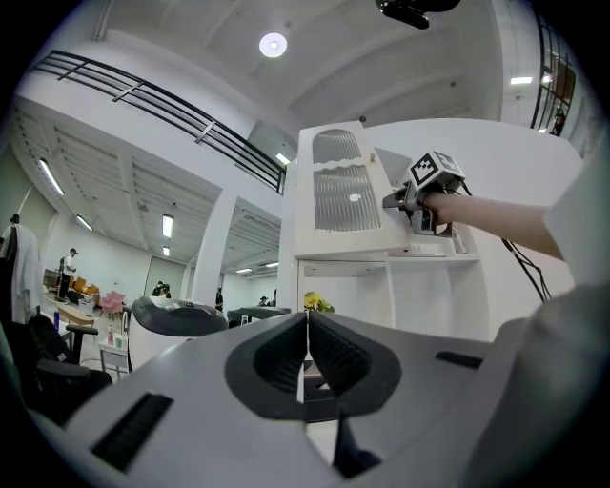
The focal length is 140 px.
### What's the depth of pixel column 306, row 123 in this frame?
351.8 cm

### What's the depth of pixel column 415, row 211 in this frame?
26.0 cm

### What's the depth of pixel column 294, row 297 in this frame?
35.8 cm

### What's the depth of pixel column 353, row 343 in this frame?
6.4 cm

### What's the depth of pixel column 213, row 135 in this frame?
172.3 cm

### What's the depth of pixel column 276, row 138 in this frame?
334.4 cm

